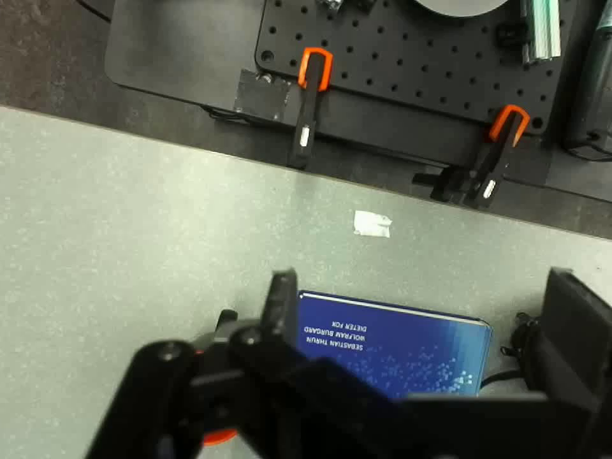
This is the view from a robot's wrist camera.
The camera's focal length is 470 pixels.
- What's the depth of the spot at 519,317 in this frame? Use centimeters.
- 51.5 centimetres
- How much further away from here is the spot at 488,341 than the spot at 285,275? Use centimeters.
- 33.6 centimetres
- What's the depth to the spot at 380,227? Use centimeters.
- 50.6 centimetres
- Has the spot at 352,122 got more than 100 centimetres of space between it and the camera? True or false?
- false
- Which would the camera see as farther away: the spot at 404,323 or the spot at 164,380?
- the spot at 404,323
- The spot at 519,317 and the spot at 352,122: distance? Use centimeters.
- 28.7 centimetres
